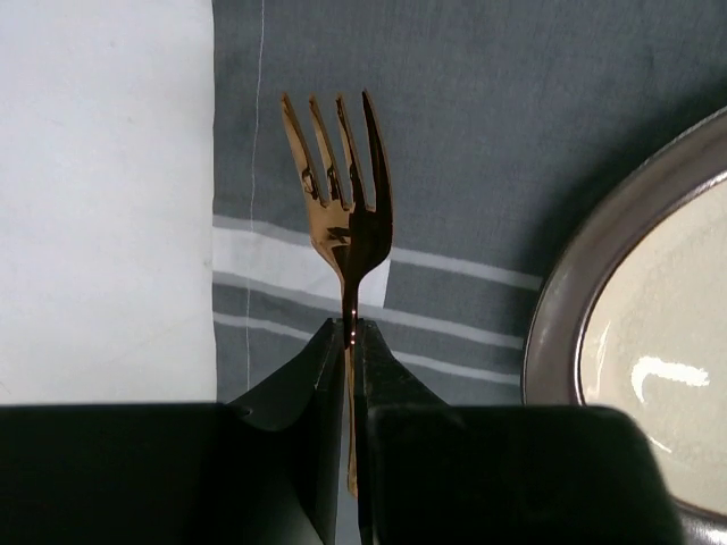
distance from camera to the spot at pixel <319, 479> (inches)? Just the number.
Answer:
3
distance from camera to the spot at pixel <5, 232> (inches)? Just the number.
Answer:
10
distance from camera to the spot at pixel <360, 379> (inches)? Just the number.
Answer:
4
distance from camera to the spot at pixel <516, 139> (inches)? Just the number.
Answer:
7
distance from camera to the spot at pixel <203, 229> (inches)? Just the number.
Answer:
9
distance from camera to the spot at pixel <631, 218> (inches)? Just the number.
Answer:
6
